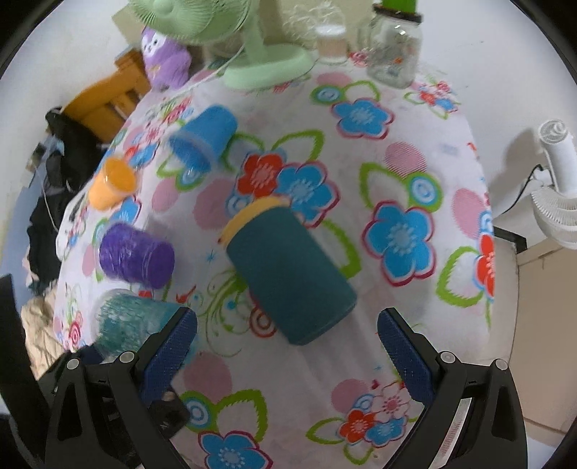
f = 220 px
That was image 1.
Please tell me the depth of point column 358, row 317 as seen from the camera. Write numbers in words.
Eighteen centimetres.
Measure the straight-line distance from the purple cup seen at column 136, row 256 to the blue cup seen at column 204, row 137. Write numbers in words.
Fourteen centimetres.
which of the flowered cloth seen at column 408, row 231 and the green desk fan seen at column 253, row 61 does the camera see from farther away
The green desk fan.
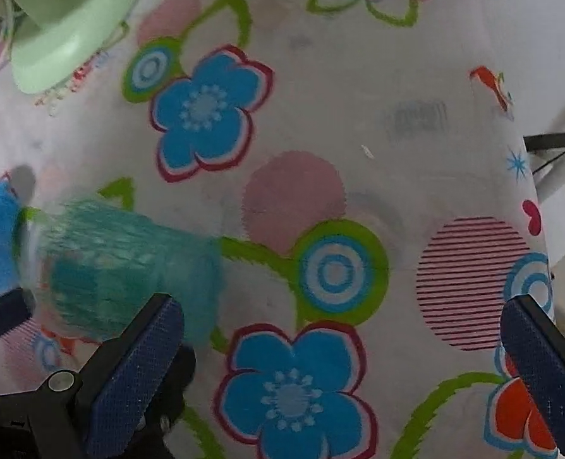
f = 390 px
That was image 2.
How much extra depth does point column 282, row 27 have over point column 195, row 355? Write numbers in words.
Four centimetres.
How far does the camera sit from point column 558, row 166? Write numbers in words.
Fifty-six centimetres.
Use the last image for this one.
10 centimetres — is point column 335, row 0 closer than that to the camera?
No.
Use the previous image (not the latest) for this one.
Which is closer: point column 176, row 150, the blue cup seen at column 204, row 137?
The blue cup seen at column 204, row 137.
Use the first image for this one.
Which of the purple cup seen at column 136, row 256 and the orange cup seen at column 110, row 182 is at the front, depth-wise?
The purple cup.
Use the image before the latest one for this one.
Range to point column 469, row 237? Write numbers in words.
Eighteen centimetres.
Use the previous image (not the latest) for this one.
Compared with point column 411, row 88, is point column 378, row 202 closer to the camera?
Yes.
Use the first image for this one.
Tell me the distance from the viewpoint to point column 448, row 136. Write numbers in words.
Twenty-two centimetres.
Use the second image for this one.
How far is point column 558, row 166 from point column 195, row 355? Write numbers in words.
Sixty-seven centimetres.
